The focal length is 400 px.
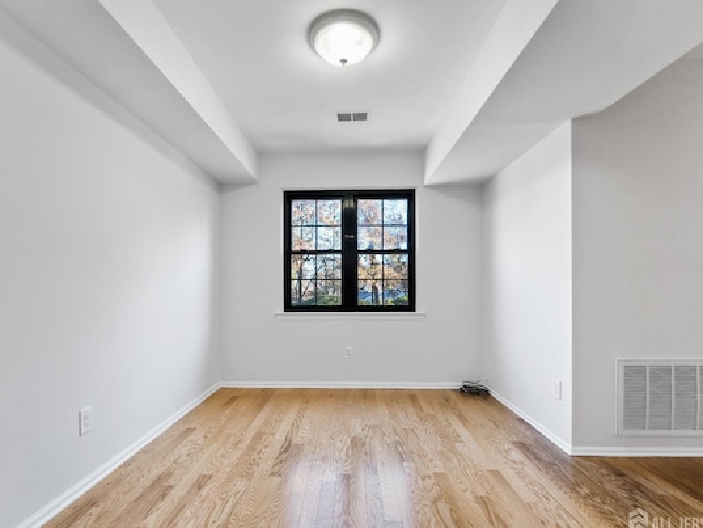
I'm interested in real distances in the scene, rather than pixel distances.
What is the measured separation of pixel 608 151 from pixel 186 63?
8.49ft

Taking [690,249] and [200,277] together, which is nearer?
[690,249]

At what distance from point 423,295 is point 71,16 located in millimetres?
3413

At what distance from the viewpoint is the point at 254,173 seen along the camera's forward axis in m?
3.97

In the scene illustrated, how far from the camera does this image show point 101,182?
2193 millimetres

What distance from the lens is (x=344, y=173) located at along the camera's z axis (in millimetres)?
4165

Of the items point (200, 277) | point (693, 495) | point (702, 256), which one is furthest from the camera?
point (200, 277)

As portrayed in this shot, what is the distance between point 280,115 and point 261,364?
2.43m

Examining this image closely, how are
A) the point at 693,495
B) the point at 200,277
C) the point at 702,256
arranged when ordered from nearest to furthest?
the point at 693,495, the point at 702,256, the point at 200,277

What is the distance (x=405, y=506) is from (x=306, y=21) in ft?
8.05

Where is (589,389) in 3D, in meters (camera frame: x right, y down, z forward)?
(1.47, 0.78, 2.45)

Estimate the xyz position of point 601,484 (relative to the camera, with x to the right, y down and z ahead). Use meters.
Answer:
(1.31, 1.15, 2.07)

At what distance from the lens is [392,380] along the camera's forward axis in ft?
13.3

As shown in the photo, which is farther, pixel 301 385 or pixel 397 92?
pixel 301 385

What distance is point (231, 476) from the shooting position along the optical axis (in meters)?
2.16

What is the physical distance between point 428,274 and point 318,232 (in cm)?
125

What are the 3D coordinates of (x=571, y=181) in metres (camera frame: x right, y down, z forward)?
(1.37, -0.51, 2.50)

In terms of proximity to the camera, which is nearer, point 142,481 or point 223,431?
point 142,481

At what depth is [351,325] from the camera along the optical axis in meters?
4.12

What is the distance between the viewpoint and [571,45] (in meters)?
1.67

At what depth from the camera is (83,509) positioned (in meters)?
1.84

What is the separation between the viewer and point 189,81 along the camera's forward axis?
233 cm

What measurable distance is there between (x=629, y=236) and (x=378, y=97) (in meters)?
1.90
